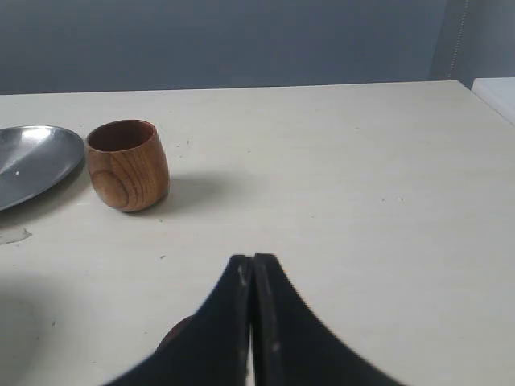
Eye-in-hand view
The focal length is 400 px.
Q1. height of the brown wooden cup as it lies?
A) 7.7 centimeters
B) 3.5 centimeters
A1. A

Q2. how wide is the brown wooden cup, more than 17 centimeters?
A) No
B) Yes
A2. A

